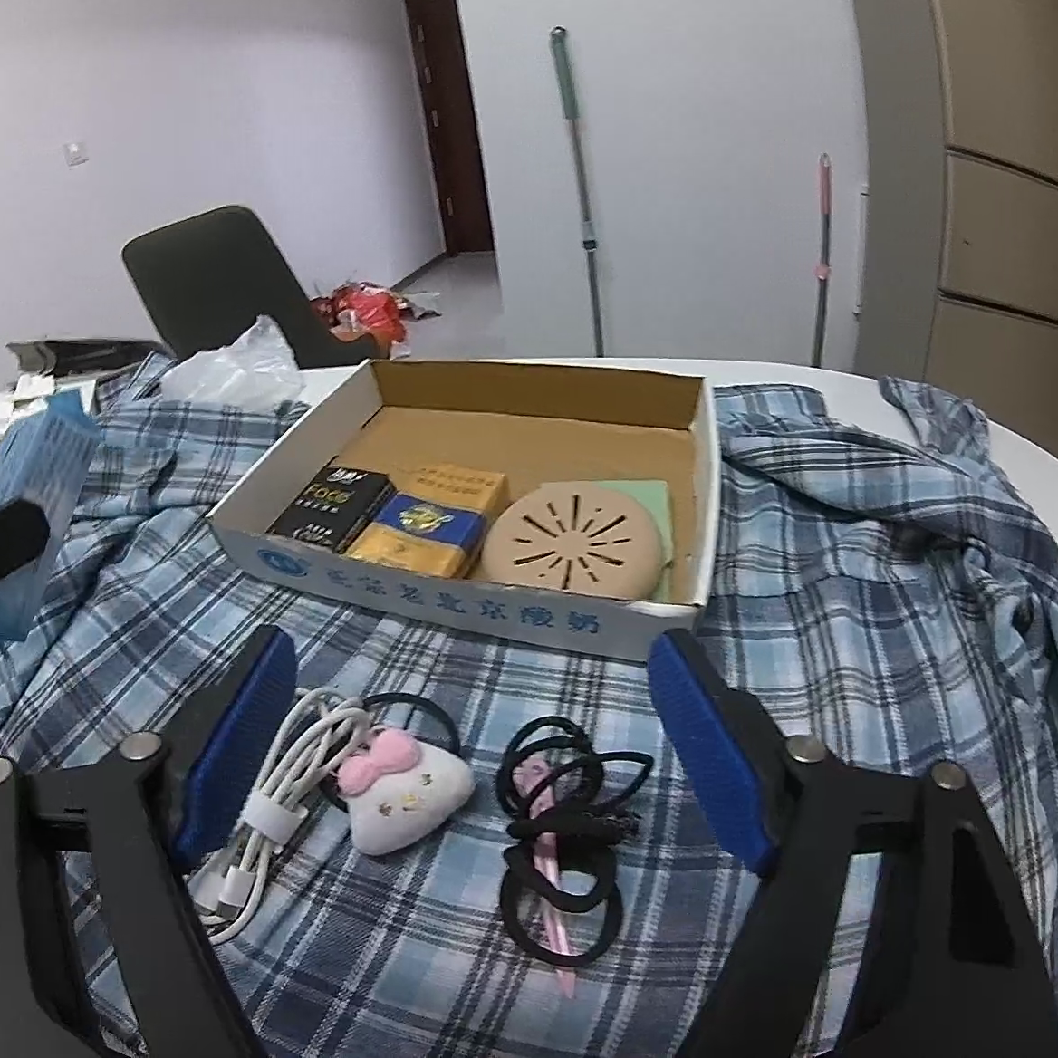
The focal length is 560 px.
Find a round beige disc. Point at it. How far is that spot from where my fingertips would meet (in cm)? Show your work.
Where the fingertips would meet: at (471, 638), depth ≈ 12.9 cm
Round beige disc: at (572, 536), depth ≈ 25.2 cm
Forward = object depth − fingertip depth = 25.2 − 12.9 = 12.3 cm
Right of the fingertips ≈ 4.7 cm
Down from the fingertips ≈ -1.3 cm
Straight-line distance = √(forward² + right² + down²) = √(12.3² + 4.7² + (-1.3)²) = 13.2 cm
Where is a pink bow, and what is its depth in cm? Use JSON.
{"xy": [396, 749], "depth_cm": 16.9}
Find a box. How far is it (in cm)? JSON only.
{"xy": [532, 422], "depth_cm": 37.0}
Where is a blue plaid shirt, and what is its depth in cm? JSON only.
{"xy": [899, 610], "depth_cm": 20.2}
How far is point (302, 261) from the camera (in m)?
2.54
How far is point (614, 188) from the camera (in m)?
1.16
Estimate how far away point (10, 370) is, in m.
1.22
